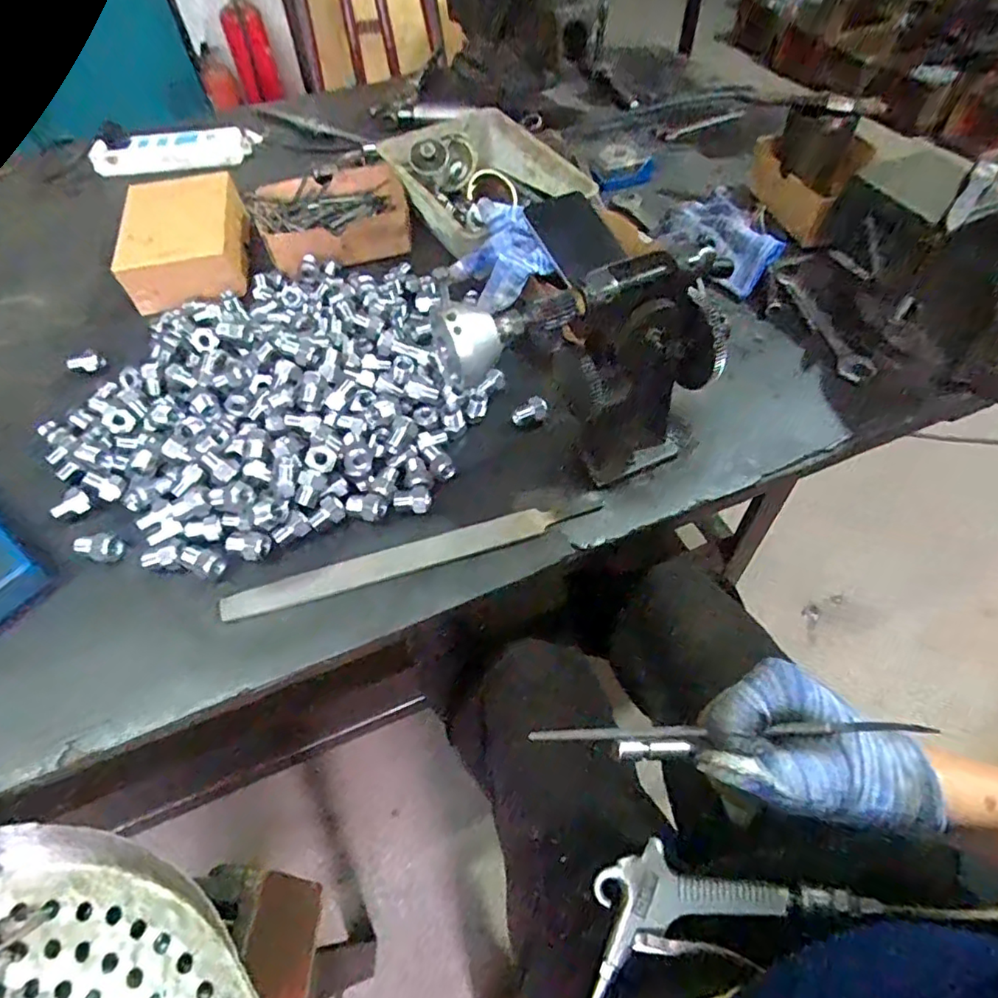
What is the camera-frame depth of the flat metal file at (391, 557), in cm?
45.2
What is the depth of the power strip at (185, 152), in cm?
82.8
